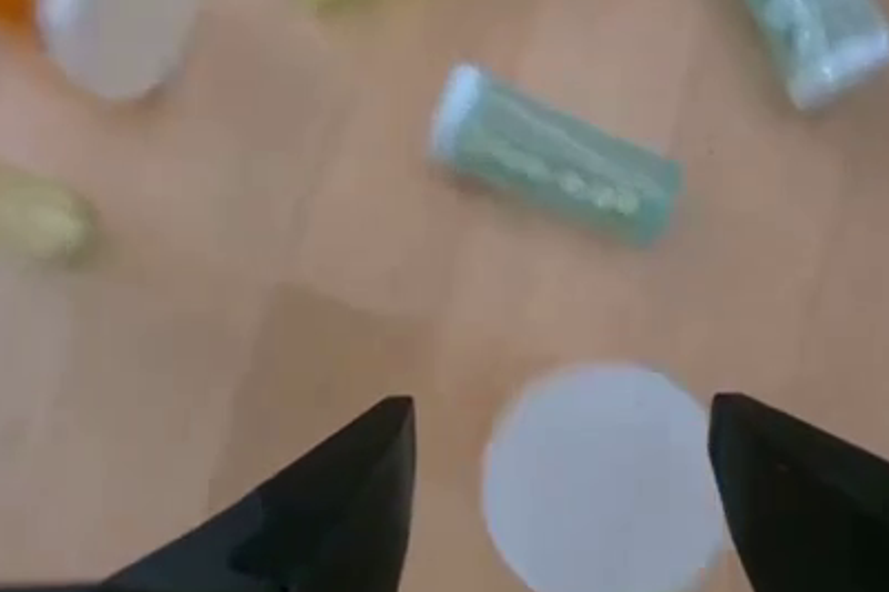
1. In a straight line, how far is the white cap from the fingertips?
0.027 m.
